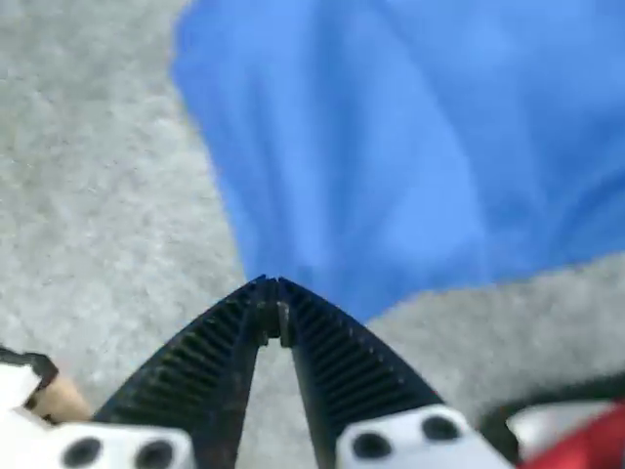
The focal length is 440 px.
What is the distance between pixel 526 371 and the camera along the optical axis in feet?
0.64

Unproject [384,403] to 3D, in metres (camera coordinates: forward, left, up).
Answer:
(0.085, -0.015, -0.033)

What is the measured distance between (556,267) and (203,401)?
0.465 ft

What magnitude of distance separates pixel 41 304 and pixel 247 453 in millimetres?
125

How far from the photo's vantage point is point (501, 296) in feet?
0.58

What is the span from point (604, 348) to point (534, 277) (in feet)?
0.17

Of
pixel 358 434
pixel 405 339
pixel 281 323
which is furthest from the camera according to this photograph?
pixel 405 339

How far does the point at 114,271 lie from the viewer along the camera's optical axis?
0.599 ft

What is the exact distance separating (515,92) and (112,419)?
0.14 meters

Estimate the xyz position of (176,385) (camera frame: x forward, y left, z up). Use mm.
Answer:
(89, 26, -31)

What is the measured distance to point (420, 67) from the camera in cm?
13.9

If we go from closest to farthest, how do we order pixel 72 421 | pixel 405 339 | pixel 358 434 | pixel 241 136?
1. pixel 358 434
2. pixel 241 136
3. pixel 405 339
4. pixel 72 421

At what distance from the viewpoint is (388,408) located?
85mm

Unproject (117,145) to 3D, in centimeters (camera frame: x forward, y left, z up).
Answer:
(15.7, 6.7, 3.0)

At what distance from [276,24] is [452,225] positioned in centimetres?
9.1

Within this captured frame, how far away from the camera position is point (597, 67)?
0.444 feet

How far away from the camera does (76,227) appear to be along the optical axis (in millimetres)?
174

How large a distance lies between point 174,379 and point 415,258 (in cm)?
10.7

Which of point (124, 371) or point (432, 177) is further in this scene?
point (124, 371)

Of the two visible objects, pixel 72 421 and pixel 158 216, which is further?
pixel 72 421

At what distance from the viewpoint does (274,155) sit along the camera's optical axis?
15.5 centimetres

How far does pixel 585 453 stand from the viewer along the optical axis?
158mm

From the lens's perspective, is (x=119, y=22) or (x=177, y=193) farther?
(x=177, y=193)
